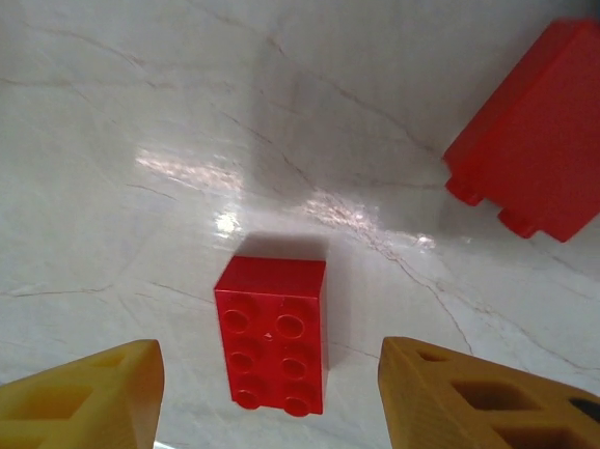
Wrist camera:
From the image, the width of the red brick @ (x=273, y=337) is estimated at 3.1 cm.
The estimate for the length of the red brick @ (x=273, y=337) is 4.9 cm.
